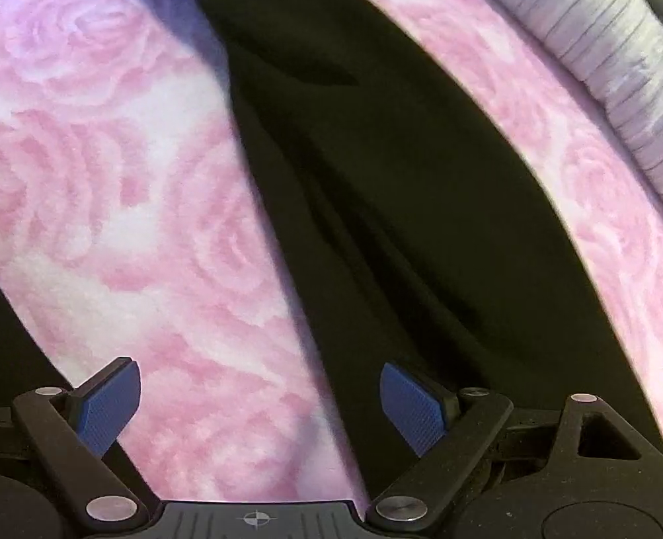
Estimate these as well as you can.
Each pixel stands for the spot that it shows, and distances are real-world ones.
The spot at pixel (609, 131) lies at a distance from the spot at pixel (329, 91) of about 295 millimetres.
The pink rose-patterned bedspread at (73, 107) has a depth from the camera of 189 millimetres.
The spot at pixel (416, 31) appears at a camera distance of 306 millimetres.
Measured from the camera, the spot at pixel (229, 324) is 193 millimetres away.
